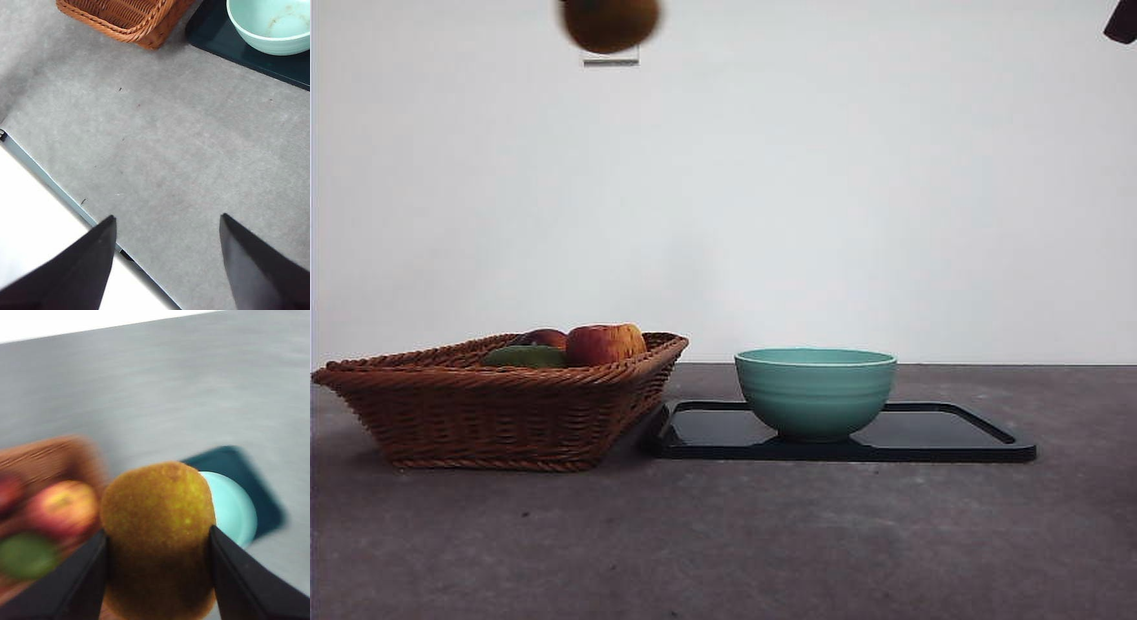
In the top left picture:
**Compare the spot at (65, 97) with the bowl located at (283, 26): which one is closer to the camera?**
the bowl located at (283, 26)

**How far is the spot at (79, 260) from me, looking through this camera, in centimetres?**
about 8.6 cm

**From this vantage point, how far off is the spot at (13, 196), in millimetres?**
about 411 mm

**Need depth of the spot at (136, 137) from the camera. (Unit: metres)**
about 0.363 m

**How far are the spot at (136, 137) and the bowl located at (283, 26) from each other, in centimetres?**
about 21.4 cm

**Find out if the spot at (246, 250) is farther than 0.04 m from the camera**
yep

